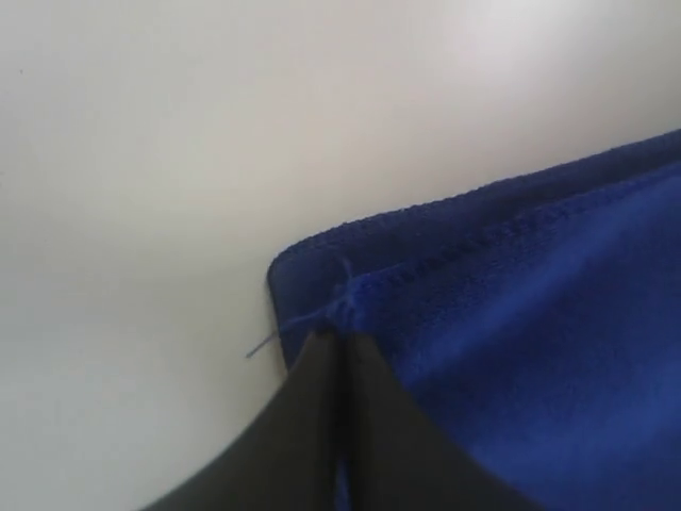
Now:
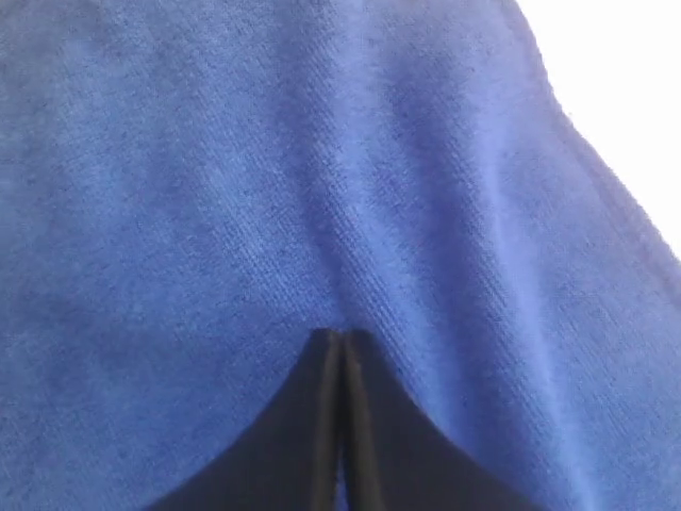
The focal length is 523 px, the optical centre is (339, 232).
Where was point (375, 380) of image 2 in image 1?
on the gripper
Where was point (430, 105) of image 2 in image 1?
out of view
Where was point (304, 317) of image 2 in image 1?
out of view
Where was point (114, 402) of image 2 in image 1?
out of view
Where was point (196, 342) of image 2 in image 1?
out of view
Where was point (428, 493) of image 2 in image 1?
on the gripper
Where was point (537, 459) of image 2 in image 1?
out of view
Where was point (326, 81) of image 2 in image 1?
out of view
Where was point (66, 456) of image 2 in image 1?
out of view
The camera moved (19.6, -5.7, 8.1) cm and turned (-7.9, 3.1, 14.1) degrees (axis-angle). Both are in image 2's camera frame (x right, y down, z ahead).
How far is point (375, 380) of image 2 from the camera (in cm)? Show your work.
Match in image 1: it moves with the camera, so can't triangulate
Estimated depth ≈ 9.3 cm
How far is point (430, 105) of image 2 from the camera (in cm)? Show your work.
Match in image 1: out of view, so can't triangulate
Estimated depth ≈ 11.9 cm
